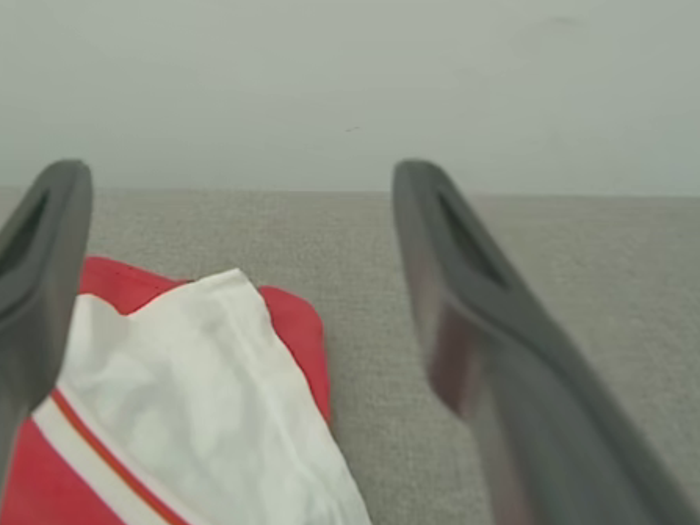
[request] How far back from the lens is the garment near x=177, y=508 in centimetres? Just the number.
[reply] 22.5
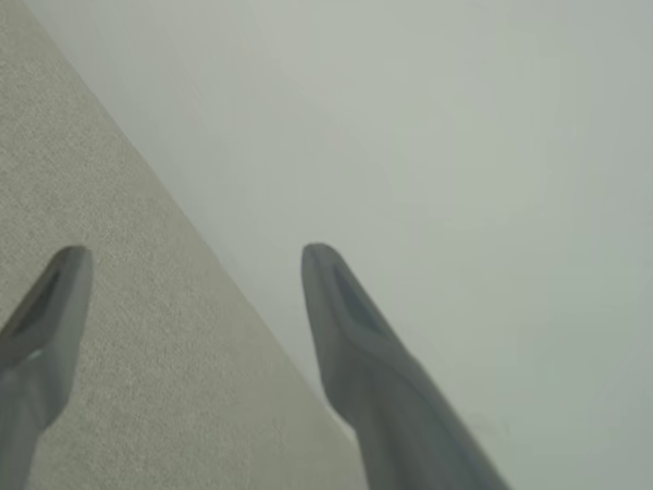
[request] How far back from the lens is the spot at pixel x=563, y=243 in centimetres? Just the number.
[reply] 73.9
